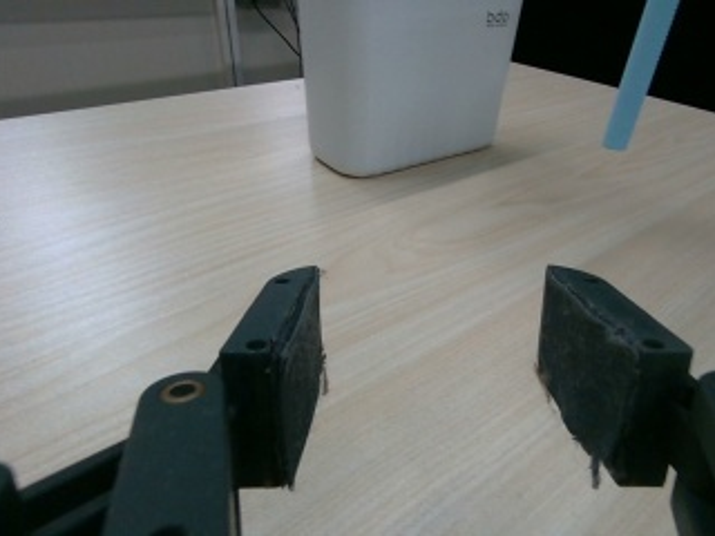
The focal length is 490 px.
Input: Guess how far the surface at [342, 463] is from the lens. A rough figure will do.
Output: 15 centimeters
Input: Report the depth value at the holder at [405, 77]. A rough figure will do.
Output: 29 centimeters
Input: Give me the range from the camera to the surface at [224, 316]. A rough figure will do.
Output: 21 centimeters
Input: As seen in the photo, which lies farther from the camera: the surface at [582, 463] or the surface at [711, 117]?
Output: The surface at [711, 117]
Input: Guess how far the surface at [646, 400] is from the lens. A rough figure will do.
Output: 7 centimeters
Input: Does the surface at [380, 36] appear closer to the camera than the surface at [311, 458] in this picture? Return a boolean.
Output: False
